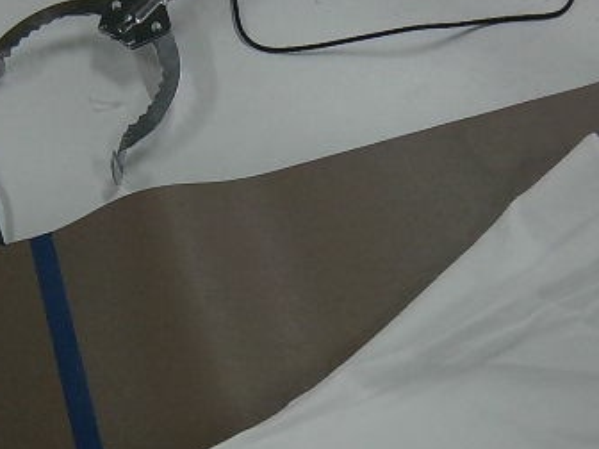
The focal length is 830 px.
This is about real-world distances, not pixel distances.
A straight line from the spot at pixel (327, 342) to the spot at pixel (421, 367) would be 3.9 centimetres long.
Of the spot at pixel (102, 442) and the spot at pixel (462, 43), the lower depth value goes to the spot at pixel (102, 442).
The camera sees the spot at pixel (421, 367) at a depth of 32.9 centimetres.
The vector from the spot at pixel (462, 43) to the spot at pixel (56, 211) has a length of 29.9 centimetres.
Straight-line distance, the spot at pixel (396, 72) to the spot at pixel (555, 13): 12.8 centimetres.
